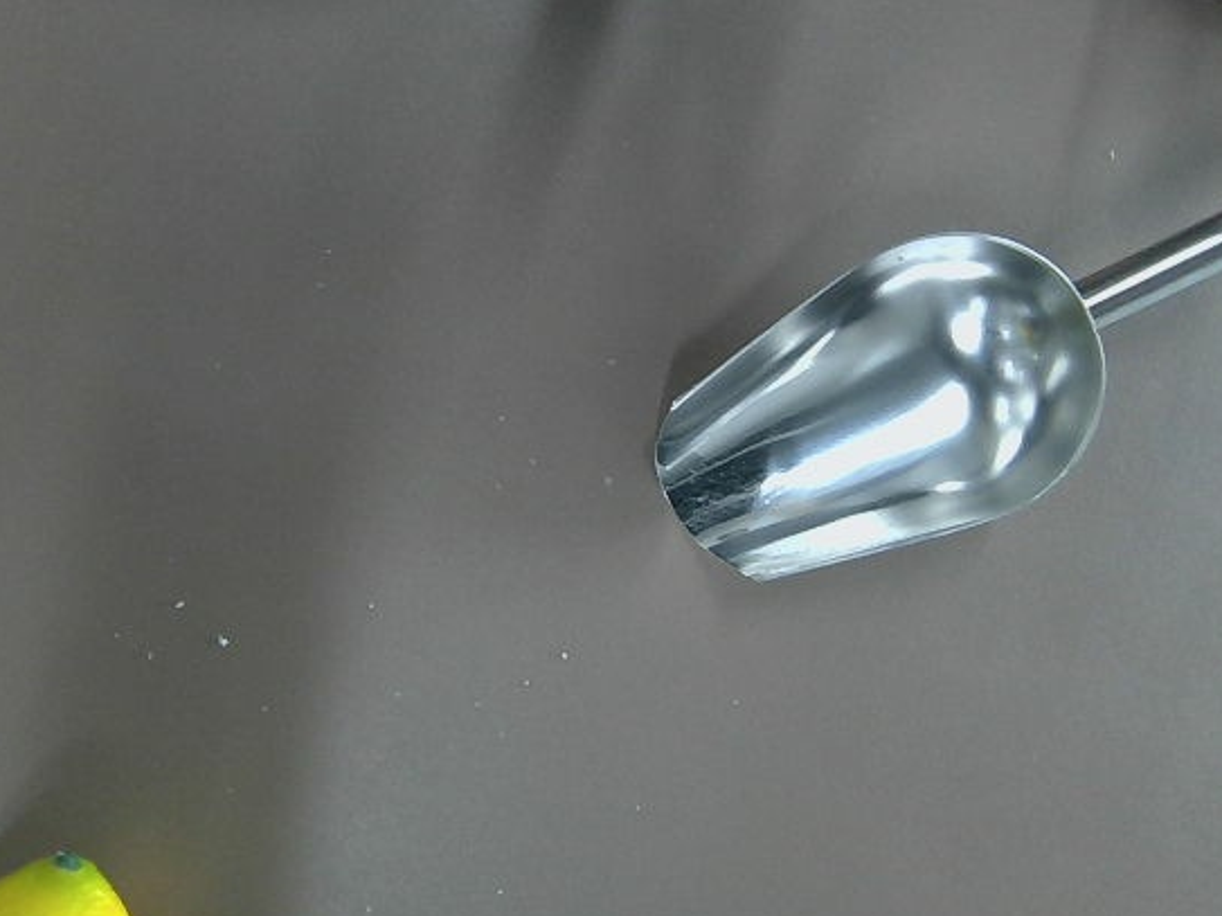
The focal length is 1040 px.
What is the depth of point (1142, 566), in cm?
39.2
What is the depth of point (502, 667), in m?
0.368
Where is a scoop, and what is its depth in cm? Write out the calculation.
Position in the image: (912, 406)
Opposite edges: (944, 234), (1020, 507)
Span in pixels = √((1020 - 944)² + (507 - 234)²) = 283 px
Physical span ≈ 9.6 cm
Distance = focal length · physical span / span in pixels = 1040 · 9.6 / 283 = 35.3 cm
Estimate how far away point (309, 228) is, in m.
0.358
